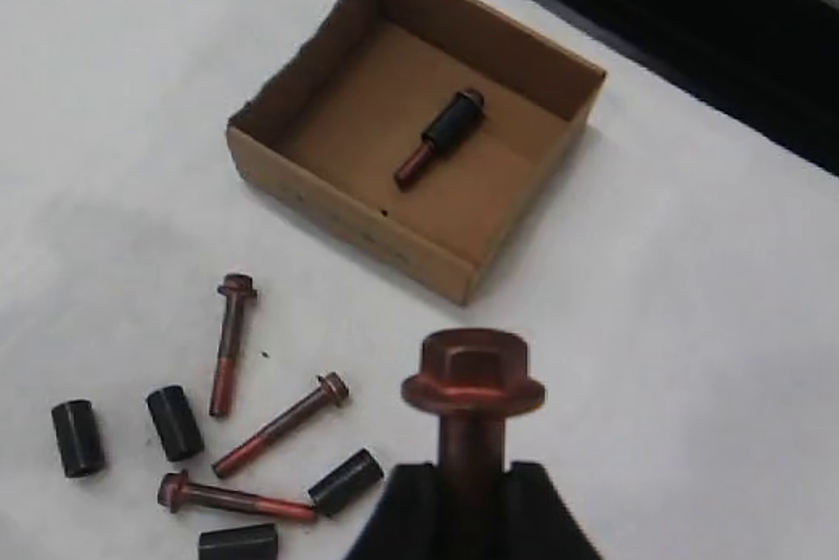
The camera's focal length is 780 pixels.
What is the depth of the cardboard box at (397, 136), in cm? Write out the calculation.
Real size ≈ 15.2 cm
Edge pixels: (337, 235), (480, 4)
Apparent size = sqrt((480 - 337)^2 + (235 - 4)^2) = 272 px
Distance from the camera = focal length * real size / apparent size = 780 * 15.2 / 272 = 43.6 cm
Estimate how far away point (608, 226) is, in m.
0.454
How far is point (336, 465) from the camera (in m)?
0.395
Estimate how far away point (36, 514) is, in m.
0.375
